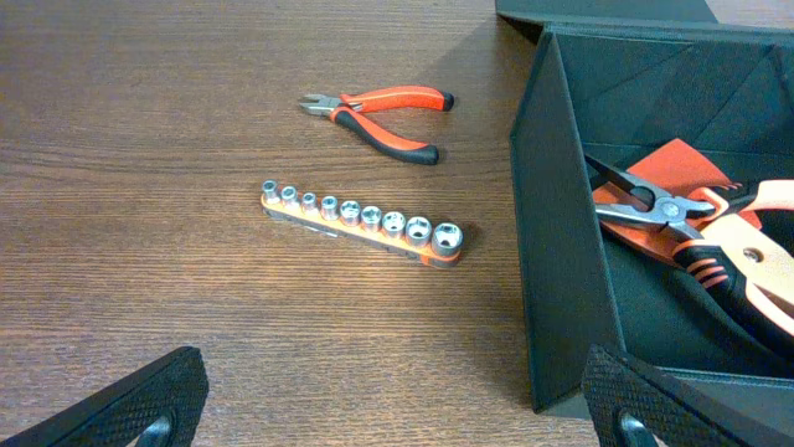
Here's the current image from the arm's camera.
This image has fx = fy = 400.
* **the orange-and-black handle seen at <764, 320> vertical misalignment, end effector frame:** 5.6 centimeters down
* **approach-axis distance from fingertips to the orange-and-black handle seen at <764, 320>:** 8.4 centimeters
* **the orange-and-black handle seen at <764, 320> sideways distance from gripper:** 18.0 centimeters right
